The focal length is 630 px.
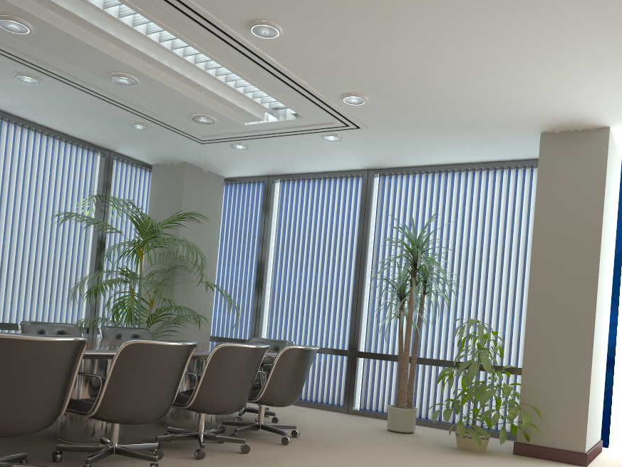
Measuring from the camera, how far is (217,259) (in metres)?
9.17

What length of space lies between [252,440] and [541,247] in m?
3.19

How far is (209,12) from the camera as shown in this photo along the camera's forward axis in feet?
14.5

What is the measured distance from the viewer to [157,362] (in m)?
3.83

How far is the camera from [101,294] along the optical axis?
8.14 metres

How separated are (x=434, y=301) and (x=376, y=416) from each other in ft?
5.03

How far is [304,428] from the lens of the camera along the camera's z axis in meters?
6.16

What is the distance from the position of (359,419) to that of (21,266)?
4.26m

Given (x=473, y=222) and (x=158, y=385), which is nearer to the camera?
(x=158, y=385)

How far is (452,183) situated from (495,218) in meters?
0.71

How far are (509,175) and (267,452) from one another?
4.23 metres

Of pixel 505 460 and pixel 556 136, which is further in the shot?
pixel 556 136

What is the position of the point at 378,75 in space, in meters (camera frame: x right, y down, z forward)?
(0.54, -1.23, 5.16)

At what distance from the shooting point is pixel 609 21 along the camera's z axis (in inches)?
158

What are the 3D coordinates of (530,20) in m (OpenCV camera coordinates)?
(1.37, -1.32, 4.10)

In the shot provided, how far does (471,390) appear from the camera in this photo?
566 centimetres

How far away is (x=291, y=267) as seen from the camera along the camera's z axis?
335 inches

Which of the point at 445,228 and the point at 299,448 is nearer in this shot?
the point at 299,448

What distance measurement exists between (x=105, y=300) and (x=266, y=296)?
2109 mm

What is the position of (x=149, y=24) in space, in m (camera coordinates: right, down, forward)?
(-1.17, -1.51, 4.85)

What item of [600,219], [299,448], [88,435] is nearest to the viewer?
[88,435]

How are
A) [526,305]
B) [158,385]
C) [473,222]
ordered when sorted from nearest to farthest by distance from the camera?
[158,385], [526,305], [473,222]

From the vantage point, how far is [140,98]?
619 centimetres
